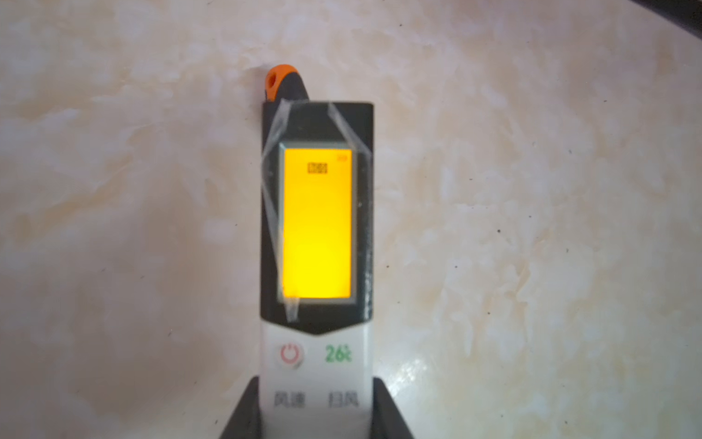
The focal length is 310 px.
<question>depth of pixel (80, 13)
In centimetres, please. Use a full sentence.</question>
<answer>Measured from the camera, pixel (80, 13) is 15.2 cm away.</answer>
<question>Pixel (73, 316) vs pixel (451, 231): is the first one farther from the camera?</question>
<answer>no</answer>
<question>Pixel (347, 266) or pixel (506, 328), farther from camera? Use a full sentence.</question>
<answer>Of pixel (347, 266) and pixel (506, 328), the more remote from the camera is pixel (506, 328).</answer>
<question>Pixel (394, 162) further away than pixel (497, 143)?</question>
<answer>no</answer>
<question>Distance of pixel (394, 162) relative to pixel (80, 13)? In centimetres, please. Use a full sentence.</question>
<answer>Pixel (394, 162) lies at a distance from pixel (80, 13) of about 19.7 cm.</answer>
